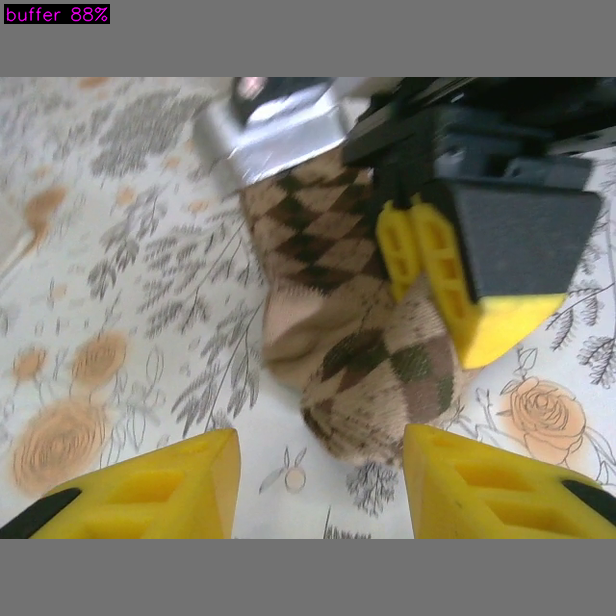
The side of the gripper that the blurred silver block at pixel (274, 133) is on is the left.
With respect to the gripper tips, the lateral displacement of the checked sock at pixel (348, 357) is 0.5 inches to the right.
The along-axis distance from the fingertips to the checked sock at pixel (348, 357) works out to 2.1 inches.
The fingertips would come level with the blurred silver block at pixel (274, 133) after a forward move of 1.5 inches.
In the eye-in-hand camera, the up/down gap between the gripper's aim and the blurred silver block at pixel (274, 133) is 2.8 inches up.
